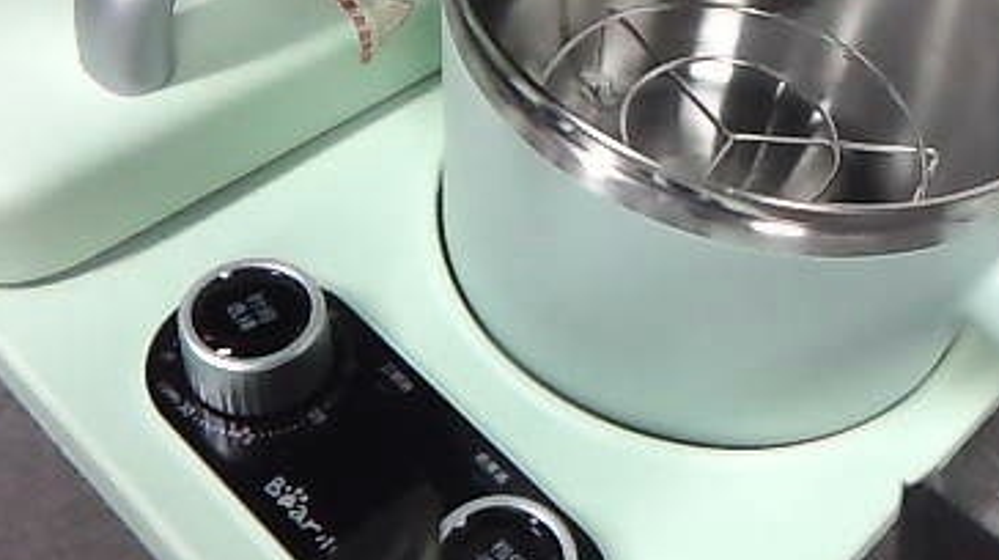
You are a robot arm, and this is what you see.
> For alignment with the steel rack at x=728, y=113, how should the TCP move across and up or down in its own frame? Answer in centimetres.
Aligning the claw with the steel rack at x=728, y=113 in the gripper's own frame takes 1.7 cm right and 2.3 cm down.
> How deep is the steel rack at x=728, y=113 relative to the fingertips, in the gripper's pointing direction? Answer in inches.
9.2 in or so.
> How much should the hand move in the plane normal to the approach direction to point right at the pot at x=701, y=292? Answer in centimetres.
To center the pot at x=701, y=292 on the tool axis, the gripper moves 0.7 cm right and 3.4 cm down.
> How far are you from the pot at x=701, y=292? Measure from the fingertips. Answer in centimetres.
It measures 13.9 cm.
